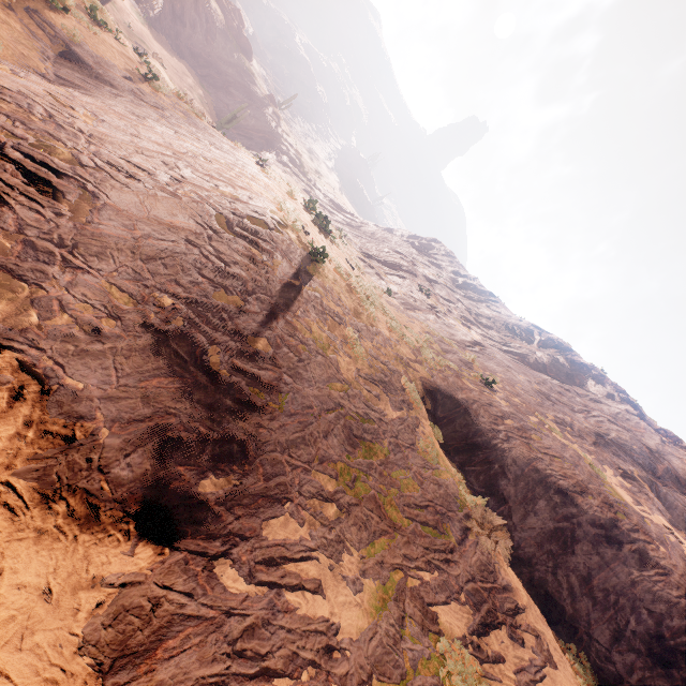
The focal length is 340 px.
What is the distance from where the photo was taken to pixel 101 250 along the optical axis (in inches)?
200

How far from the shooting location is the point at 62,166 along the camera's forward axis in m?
5.34

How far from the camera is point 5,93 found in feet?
18.5

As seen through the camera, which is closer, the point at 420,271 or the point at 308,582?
the point at 308,582

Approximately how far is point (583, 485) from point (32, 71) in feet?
62.5

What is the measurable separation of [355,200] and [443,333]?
6567cm

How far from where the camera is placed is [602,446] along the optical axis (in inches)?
702

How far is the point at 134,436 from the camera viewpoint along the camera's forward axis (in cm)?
440

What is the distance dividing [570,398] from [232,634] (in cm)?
2589

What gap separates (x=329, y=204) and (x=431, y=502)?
163 feet

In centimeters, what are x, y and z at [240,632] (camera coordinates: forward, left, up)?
(374, 112, -316)

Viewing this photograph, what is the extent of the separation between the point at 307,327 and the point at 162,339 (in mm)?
3083

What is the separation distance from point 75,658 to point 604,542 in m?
12.1

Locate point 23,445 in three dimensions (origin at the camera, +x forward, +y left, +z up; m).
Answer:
(3.55, 3.32, -1.06)

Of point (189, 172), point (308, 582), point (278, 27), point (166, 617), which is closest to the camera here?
point (166, 617)

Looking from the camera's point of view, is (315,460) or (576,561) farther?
(576,561)

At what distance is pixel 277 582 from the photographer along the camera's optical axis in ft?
14.2

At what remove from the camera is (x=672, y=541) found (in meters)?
11.3

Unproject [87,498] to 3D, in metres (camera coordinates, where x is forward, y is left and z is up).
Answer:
(3.80, 2.83, -1.73)

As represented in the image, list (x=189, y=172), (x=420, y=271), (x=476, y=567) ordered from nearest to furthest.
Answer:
(x=476, y=567), (x=189, y=172), (x=420, y=271)

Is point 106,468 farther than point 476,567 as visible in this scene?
No

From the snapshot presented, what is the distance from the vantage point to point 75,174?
17.8ft

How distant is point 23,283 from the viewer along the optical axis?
13.5 ft
